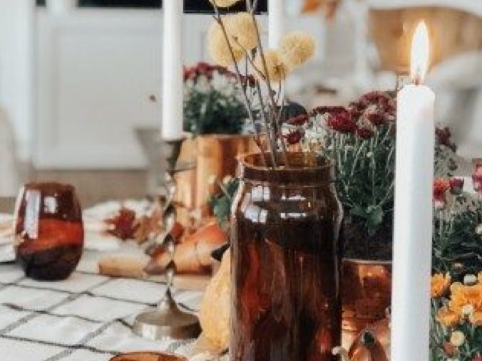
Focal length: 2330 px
How far off is the copper planter pot seen at <363, 295> from whoever took this picture?

Approx. 1.88m

How far does point <66, 260> lie from the point of view of this shot?

Approx. 2.27m

When you look at this picture and think about how far things are from the camera, which would you say is nearer, the white taper candle seen at <411, 282> or point <376, 341>?

The white taper candle seen at <411, 282>

At what distance from the camera does the brass candlestick holder seen at <168, 307> appear?

Approx. 2.10m

Taking 0.9m as the threshold, is the amber glass jar vase seen at <284, 290> beyond it from the camera? Yes or no?

Yes

Work out how far point <308, 300> is from the camera's viewpoint.

Approx. 1.77m

